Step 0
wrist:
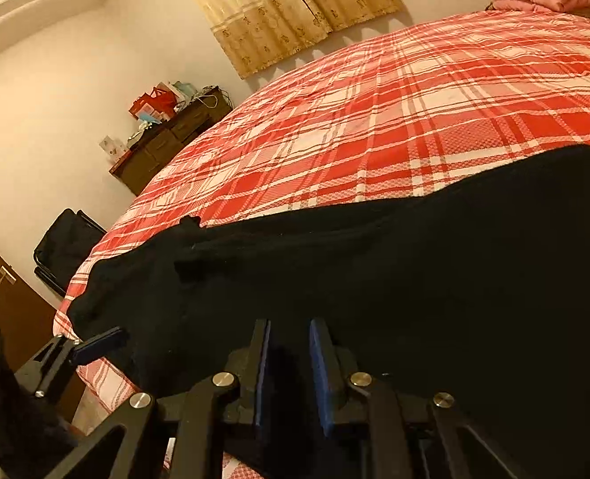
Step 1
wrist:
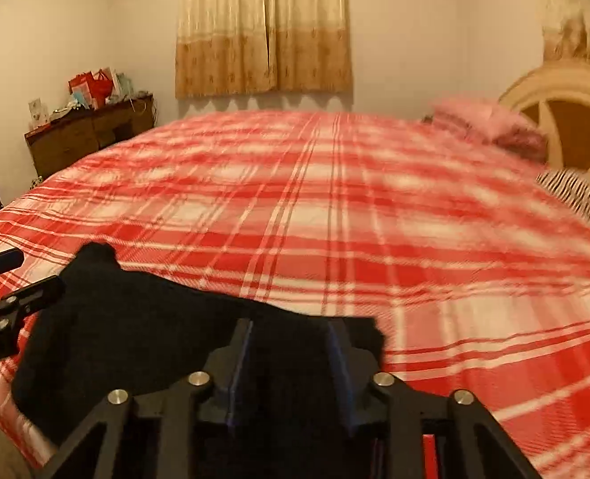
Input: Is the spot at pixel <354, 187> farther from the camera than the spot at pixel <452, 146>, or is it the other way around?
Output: the spot at pixel <452, 146>
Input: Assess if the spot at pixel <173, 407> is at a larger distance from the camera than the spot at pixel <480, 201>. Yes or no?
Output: no
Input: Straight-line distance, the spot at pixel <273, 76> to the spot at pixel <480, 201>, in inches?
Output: 81.0 inches
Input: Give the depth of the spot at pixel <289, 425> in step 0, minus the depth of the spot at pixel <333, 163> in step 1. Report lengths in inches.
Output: -16.9 inches
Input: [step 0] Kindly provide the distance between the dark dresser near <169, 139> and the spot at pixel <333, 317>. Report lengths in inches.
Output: 87.7 inches
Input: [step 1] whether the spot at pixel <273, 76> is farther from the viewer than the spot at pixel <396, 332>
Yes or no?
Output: yes
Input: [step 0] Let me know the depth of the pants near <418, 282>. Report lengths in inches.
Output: 4.2 inches
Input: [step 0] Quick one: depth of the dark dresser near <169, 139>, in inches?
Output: 75.4 inches
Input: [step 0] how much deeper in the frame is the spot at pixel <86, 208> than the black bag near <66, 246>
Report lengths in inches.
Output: 10.8 inches
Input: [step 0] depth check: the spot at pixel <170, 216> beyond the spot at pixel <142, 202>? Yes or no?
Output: no
